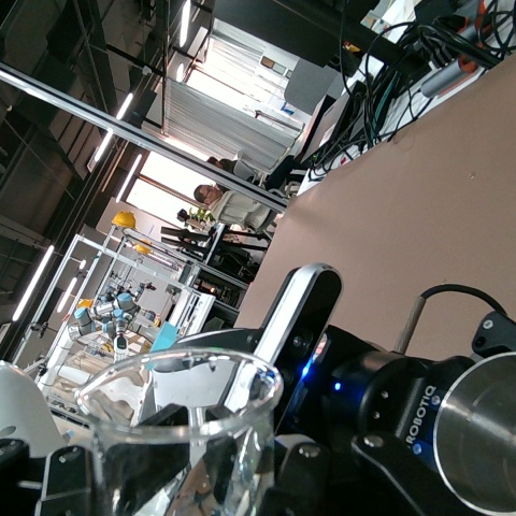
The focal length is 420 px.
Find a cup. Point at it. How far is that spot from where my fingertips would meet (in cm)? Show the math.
Where the fingertips would meet: pixel (199, 411), depth ≈ 16.4 cm
Cup: pixel (180, 418), depth ≈ 12.9 cm
Ahead = object depth - fingertip depth = 12.9 - 16.4 = -3.5 cm
Right of the fingertips ≈ -0.4 cm
Down from the fingertips ≈ -1.0 cm
Distance = √(ahead² + right² + down²) = √((-3.5)² + (-0.4)² + (-1.0)²) = 3.7 cm
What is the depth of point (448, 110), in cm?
61.0
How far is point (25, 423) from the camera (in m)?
0.347
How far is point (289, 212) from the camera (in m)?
1.325
